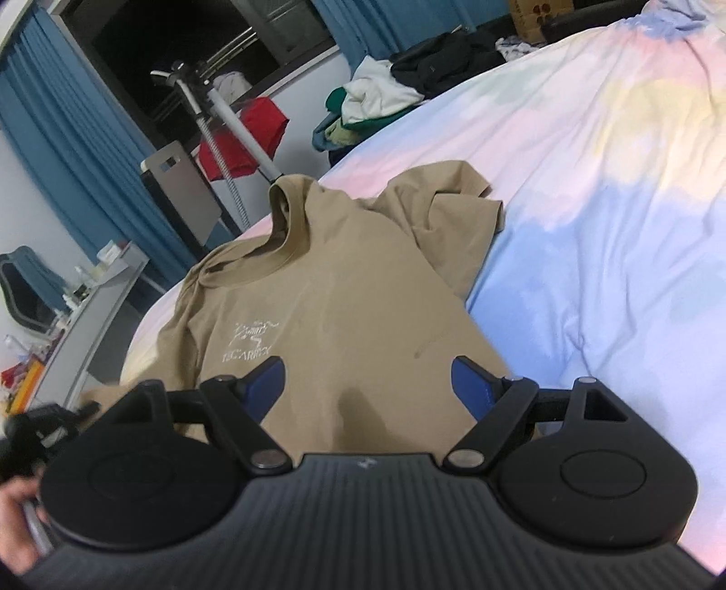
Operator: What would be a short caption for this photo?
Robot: Gripper facing a tan shirt on a bed
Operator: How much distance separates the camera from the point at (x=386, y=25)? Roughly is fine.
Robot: 118 cm
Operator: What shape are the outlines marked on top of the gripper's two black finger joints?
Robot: They are oval.
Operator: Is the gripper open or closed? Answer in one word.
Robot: Open
